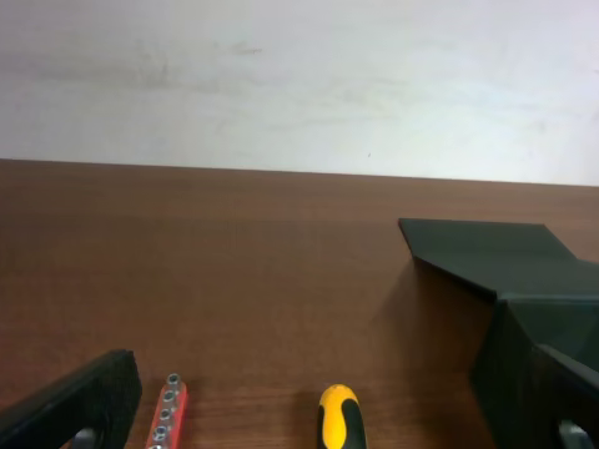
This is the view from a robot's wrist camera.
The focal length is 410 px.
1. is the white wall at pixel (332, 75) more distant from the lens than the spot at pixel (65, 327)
yes
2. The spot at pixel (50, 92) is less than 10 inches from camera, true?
no
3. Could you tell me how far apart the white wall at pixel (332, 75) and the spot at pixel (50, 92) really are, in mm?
around 379 millimetres
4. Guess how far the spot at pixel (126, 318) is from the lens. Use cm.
around 34.7 centimetres
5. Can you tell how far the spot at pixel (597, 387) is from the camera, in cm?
around 6.7 centimetres
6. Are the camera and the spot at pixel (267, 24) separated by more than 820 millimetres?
no
